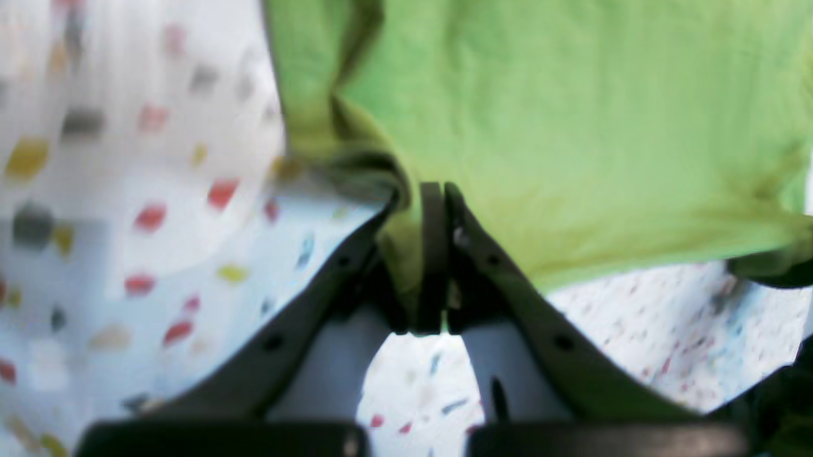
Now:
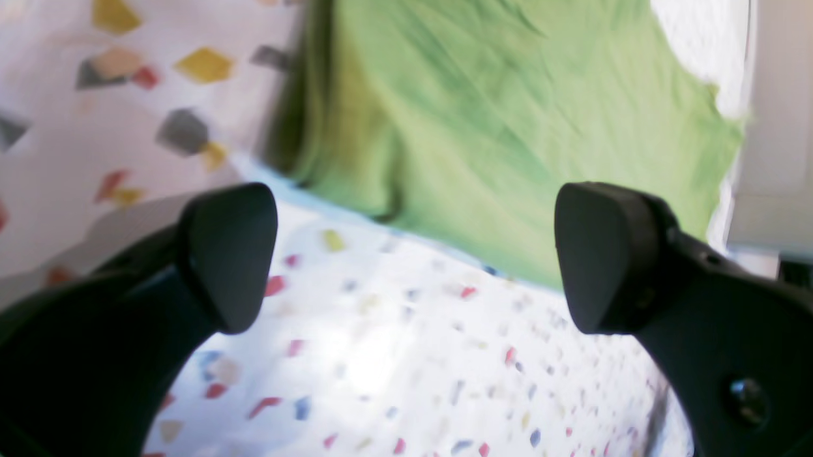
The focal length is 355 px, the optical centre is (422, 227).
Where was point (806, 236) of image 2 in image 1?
out of view
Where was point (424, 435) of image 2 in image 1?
[397, 418]
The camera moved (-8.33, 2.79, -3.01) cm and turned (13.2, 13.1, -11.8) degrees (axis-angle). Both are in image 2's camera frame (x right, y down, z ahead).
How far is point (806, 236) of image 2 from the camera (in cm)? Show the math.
In image 1: out of view, so can't triangulate
Depth ≈ 59.0 cm
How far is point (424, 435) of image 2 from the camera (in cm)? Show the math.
In image 1: (397, 418)
Lens distortion: small
With the camera's turn undone = (397, 418) rotated by (-13.2, -13.1, 11.8) degrees = (241, 537)
Shift in x = 241 − 424 = -183 px
Pixels from centre = 241 − 422 = -181 px
Depth = (focal length × move right − pixels from centre × move ahead) ÷ shift = (355 × (-8.33) − (-181) × (-3.01)) ÷ (-183) = (-2957.15 − 544.81) ÷ (-183) = -3501.96 ÷ (-183) = 19.1 cm
